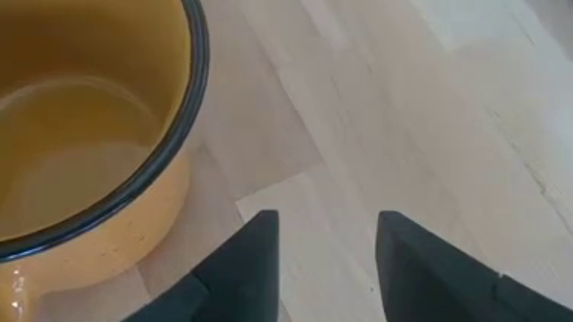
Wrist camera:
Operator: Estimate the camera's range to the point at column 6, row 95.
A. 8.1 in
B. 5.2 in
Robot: A
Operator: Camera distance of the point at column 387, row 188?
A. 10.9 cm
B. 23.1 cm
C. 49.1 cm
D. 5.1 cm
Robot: B
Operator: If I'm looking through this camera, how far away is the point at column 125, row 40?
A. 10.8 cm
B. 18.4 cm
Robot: B
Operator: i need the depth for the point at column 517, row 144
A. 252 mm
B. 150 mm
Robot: A
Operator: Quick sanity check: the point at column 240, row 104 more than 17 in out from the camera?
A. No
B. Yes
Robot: A
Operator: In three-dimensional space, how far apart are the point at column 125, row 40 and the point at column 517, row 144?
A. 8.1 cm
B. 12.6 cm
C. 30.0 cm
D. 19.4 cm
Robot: D
